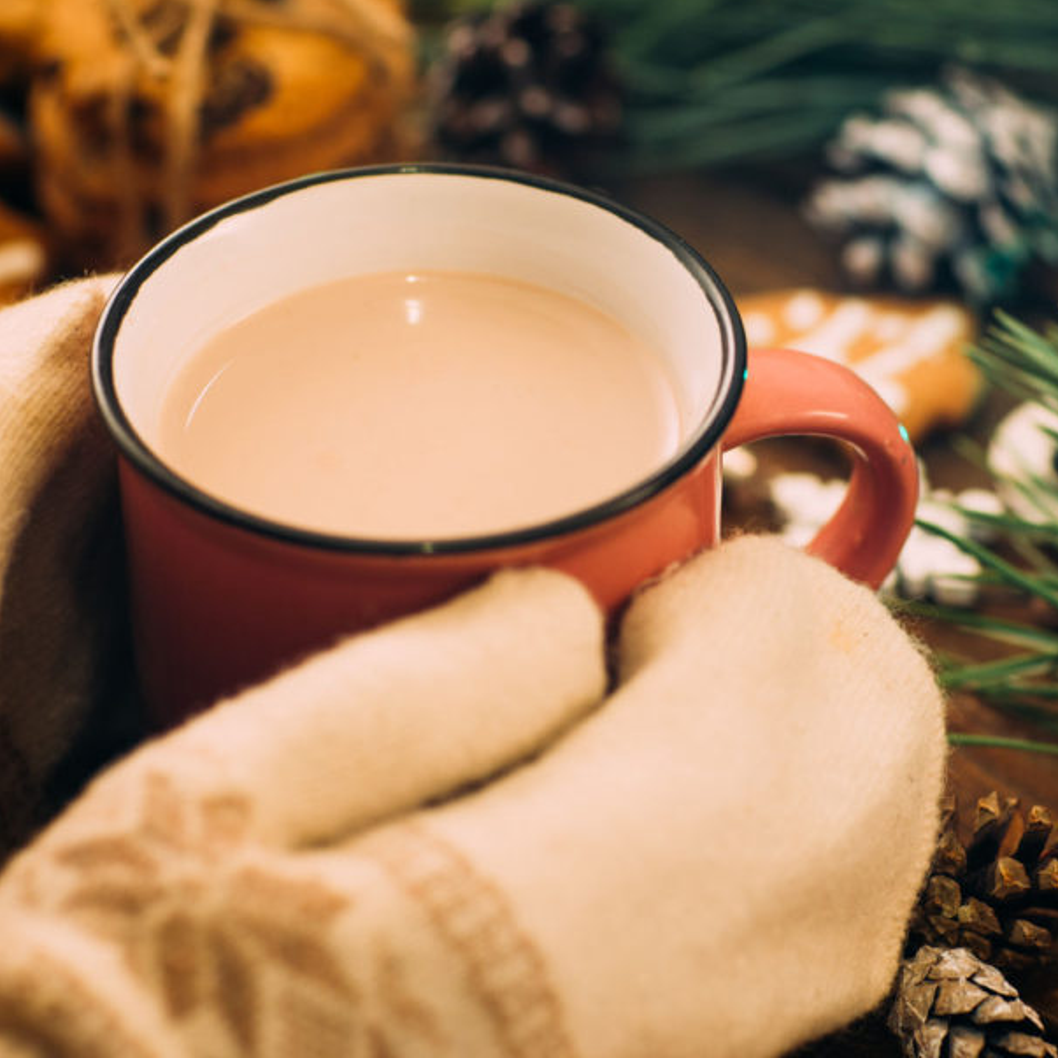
What is the Euclidean distance between the spot at (332, 888) and the black rim of mug at (443, 544)? Use meters.
I'd say 0.043 m.
The brown pine cone at (527, 86) from the pine cone at (944, 192), distance? Use meters.
The distance is about 0.092 m.
In three-dimensional space, how far apart are the gingerbread cookie with icing at (879, 346) and the spot at (314, 736)? Use meters.
Roughly 0.183 m in a straight line.
Find the distance between the spot at (744, 841) and the spot at (374, 383). Use meters.
I'd say 0.083 m.
